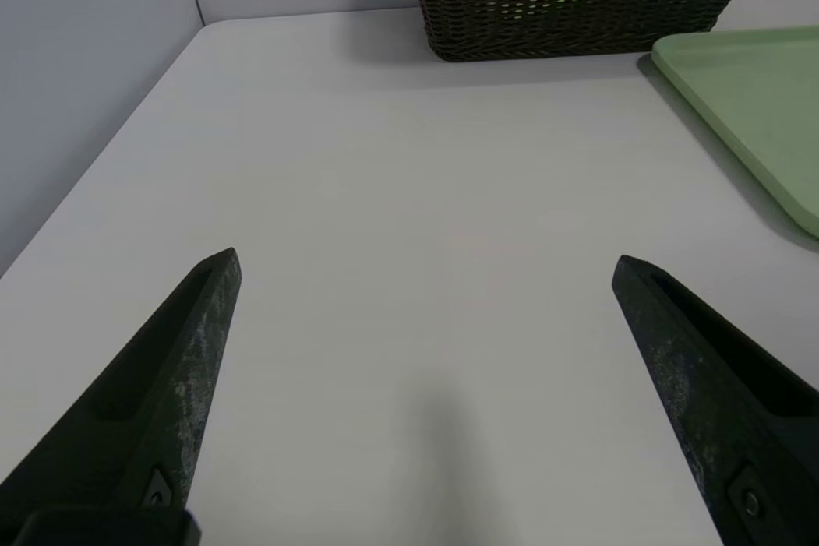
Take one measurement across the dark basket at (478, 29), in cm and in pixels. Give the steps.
Actual span ≈ 23.0 cm
Edges: (426, 30), (706, 30)
Apparent span = 706 - 426 = 280 px
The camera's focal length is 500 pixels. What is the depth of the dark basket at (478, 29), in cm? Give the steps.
Distance = focal length × actual span / apparent span = 500 × 23.0 / 280 = 41.1 cm
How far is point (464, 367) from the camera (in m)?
0.211
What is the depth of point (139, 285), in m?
0.262
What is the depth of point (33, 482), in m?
0.064
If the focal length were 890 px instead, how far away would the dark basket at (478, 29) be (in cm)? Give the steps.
Distance = focal length × actual span / apparent span = 890 × 23.0 / 280 = 73.1 cm
